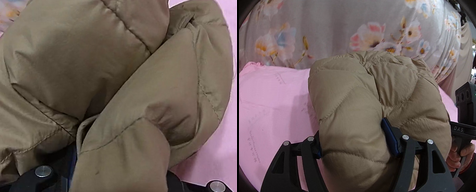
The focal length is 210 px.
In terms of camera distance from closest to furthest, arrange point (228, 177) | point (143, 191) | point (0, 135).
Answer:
point (143, 191) < point (0, 135) < point (228, 177)

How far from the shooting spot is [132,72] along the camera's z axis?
103 millimetres

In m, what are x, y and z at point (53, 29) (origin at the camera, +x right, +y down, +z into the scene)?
(-0.027, -0.027, 0.080)

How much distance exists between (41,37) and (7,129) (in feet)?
0.146

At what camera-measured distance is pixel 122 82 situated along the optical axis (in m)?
0.102

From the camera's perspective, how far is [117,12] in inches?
3.39

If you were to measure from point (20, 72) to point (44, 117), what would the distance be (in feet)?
0.076

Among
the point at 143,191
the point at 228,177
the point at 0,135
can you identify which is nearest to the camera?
the point at 143,191

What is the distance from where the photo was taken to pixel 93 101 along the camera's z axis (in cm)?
10.1

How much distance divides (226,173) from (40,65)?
158 millimetres

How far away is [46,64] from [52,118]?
0.025 meters

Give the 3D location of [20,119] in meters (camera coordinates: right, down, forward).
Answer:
(-0.044, 0.011, 0.086)

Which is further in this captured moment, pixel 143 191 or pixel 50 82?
pixel 50 82

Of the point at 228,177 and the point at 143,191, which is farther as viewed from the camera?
the point at 228,177

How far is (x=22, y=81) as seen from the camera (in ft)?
0.271

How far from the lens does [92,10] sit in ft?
0.267

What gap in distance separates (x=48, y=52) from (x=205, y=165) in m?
0.152

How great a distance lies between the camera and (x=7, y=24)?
60.8cm

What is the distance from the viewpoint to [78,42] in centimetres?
8.3

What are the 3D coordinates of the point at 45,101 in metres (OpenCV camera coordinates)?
(-0.032, 0.003, 0.089)

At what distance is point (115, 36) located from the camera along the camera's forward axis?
8.8 cm

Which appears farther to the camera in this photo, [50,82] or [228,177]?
[228,177]

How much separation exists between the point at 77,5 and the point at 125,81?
4.3 centimetres
